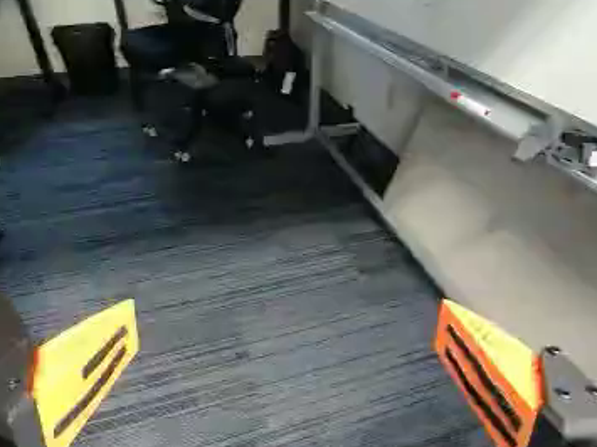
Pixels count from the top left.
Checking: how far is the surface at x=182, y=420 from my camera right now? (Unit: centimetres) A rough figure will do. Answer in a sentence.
The camera is 102 cm from the surface at x=182, y=420.

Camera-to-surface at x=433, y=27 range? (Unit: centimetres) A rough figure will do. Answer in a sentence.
Its depth is about 108 cm.

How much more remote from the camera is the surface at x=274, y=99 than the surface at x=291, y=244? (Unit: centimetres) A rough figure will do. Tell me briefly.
114 cm behind.

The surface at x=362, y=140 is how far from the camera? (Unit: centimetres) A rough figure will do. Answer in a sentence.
It's 216 cm away.

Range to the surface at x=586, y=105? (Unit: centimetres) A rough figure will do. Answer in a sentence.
The camera is 74 cm from the surface at x=586, y=105.

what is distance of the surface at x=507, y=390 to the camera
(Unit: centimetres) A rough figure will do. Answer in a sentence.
That's 13 cm.

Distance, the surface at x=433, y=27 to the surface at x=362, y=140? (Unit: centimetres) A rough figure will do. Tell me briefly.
108 cm or so.

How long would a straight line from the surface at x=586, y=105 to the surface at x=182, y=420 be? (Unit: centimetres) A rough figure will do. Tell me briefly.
roughly 113 cm

